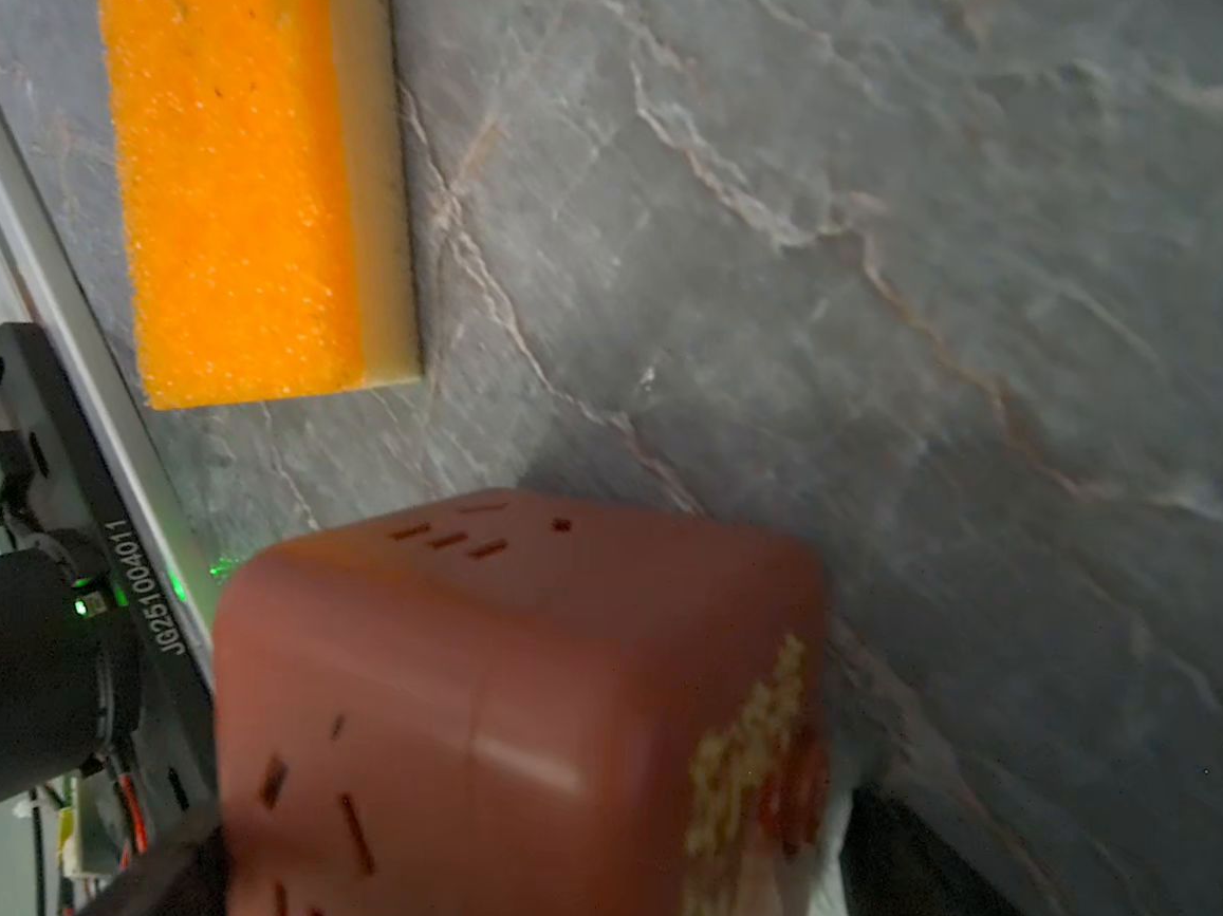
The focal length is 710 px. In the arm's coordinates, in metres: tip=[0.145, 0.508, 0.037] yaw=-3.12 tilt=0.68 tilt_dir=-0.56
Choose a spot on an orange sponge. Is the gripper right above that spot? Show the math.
Orange sponge: at (236, 111)
Going straight down, the gripper lands at: (541, 853)
Error right in the image ≈ -0.068 m
Error up in the image ≈ 0.101 m
Image right, in the arm's axes = (cos(yaw), sin(yaw)) = (cos(-3.12), sin(-3.12)) = (-1.000, -0.022)
Image up, in the arm's axes = (-sin(yaw), cos(yaw)) = (0.022, -1.000)
Move = error right × image right + error up × image up = -0.068 × (-1.000, -0.022) + 0.101 × (0.022, -1.000) = (0.070, -0.100) m
Goal = tip + move = (0.145, 0.508) + (0.070, -0.100) = (0.215, 0.408) m
Distance to move = √(0.070² + (-0.100)²) = 0.122 m
Lined up (within 0.02 m)? 0.122 ≥ 0.02, so no
